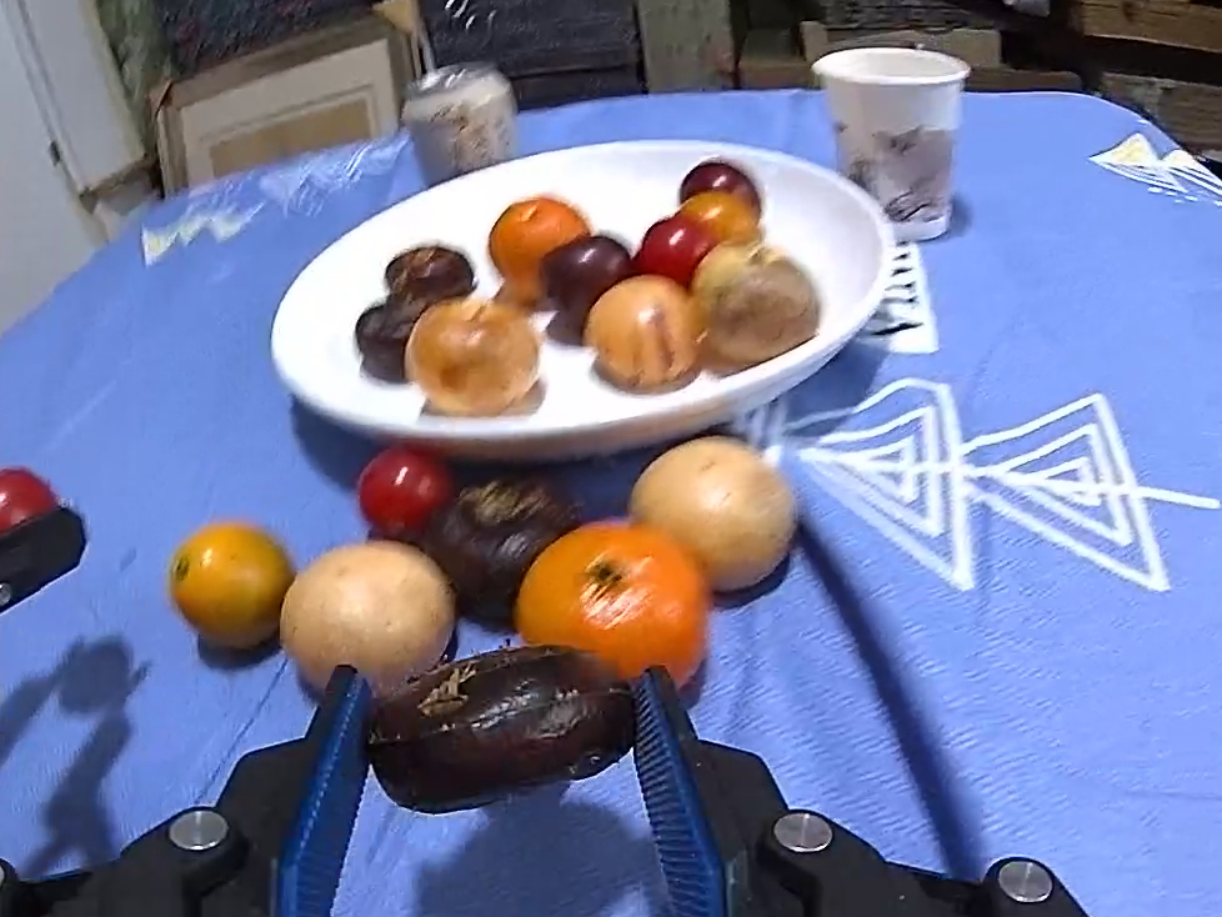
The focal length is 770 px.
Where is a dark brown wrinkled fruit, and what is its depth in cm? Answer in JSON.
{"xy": [496, 723], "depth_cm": 9.9}
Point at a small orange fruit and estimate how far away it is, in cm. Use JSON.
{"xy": [621, 595], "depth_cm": 16.1}
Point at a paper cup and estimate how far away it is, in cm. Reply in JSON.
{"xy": [899, 104], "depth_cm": 27.1}
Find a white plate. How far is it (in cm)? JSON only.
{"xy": [822, 216], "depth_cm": 30.2}
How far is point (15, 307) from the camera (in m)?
1.254
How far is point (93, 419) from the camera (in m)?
0.372
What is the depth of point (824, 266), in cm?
28.8
